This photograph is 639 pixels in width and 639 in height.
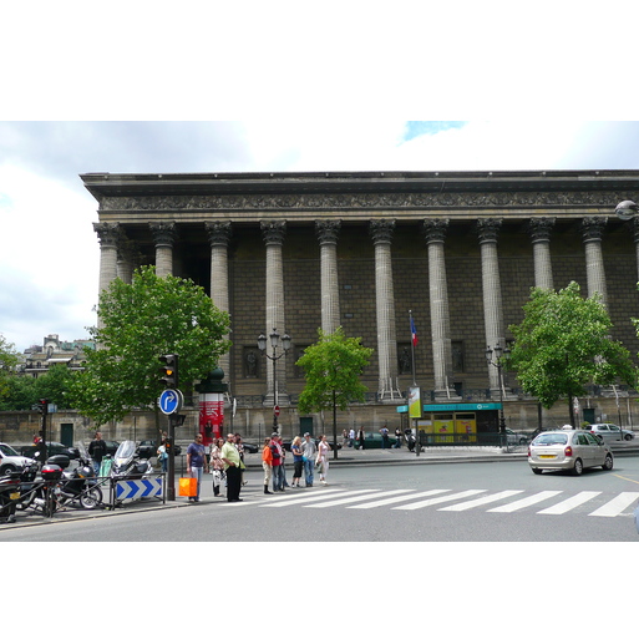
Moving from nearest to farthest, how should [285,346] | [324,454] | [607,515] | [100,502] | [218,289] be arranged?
1. [607,515]
2. [100,502]
3. [324,454]
4. [285,346]
5. [218,289]

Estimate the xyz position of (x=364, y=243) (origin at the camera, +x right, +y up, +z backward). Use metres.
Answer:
(3.67, 6.23, -51.93)

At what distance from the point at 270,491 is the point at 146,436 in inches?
1026

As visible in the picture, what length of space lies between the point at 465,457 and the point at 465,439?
5.51 metres

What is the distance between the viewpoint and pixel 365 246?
171ft

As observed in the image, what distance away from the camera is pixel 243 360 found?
49.7 meters

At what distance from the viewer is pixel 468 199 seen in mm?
47420

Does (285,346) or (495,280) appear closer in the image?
(285,346)

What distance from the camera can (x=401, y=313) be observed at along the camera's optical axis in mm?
51396

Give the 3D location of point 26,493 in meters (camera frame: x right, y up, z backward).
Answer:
(-6.23, -3.71, -13.35)

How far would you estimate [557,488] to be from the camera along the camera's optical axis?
55.4ft

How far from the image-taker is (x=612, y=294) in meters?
52.3

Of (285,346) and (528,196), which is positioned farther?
(528,196)

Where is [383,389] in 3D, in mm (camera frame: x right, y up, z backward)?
(4440, -4878, -44095)

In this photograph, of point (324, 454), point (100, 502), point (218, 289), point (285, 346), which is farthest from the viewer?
point (218, 289)

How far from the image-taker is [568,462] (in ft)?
67.0

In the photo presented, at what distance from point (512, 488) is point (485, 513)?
533cm

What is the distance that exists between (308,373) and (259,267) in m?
17.5

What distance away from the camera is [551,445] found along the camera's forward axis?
20995mm

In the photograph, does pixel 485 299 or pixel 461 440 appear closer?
pixel 461 440

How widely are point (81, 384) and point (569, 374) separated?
25.0 metres

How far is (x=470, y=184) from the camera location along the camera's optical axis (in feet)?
154

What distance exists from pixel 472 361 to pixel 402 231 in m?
11.9
